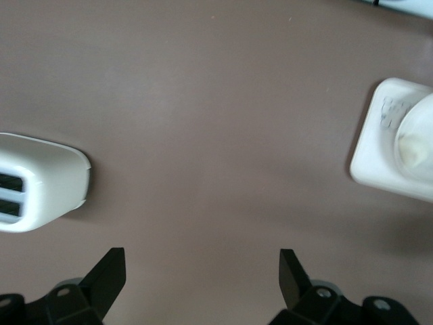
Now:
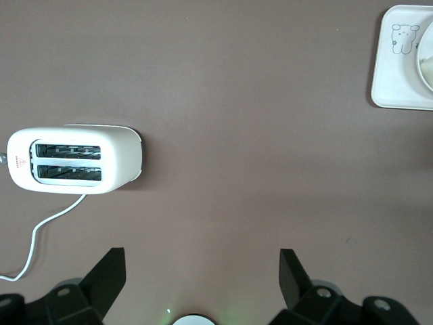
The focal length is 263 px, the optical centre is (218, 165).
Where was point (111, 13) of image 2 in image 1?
[80, 17]
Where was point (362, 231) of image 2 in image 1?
hidden
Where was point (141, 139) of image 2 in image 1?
[91, 166]
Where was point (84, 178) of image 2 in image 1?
[1, 208]
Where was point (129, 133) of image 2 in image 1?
[73, 159]
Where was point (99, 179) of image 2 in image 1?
[19, 214]
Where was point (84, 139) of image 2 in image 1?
[7, 165]
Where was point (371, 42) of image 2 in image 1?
[360, 111]
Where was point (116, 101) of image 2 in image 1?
[69, 116]
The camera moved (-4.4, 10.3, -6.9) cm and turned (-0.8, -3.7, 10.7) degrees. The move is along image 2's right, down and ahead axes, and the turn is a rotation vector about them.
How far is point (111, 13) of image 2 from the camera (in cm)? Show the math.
Match in image 1: (80, 17)
Lens distortion: small
Corrected for the turn = (80, 17) rotated by (0.8, 3.7, -10.7) degrees = (76, 43)
Disparity in x = 76 − 111 = -35 px
Pixels from centre = 76 − 218 = -142 px
Depth = (focal length × move right − pixels from centre × move ahead) / disparity = (263 × (-4.4) − (-142) × (-6.9)) / (-35) = (-1157.2 − 979.8) / (-35) = -2137 / (-35) = 61.1 cm
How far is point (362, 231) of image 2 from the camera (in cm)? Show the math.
Match in image 1: hidden, so can't triangulate
Depth ≈ 66.6 cm
